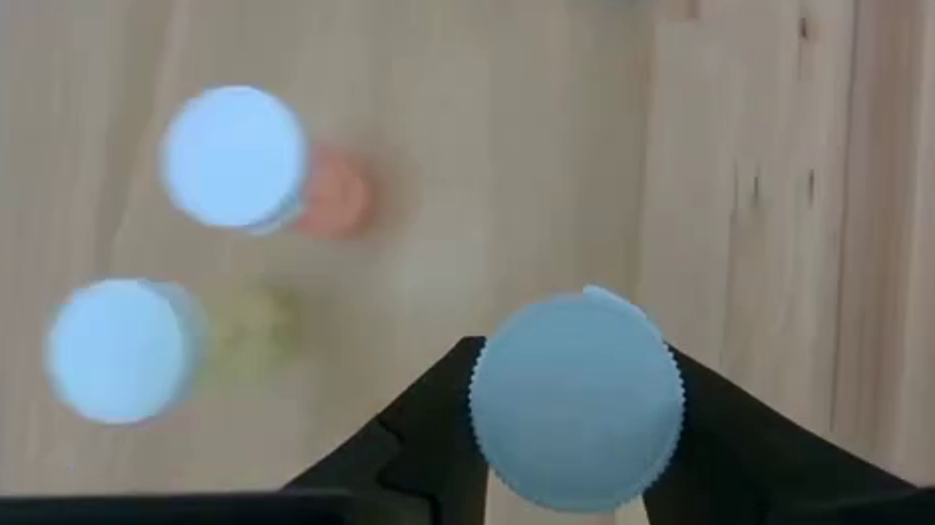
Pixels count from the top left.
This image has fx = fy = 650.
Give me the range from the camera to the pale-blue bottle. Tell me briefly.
From where the picture was taken, the pale-blue bottle is about 8 cm away.
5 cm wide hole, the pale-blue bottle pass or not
yes
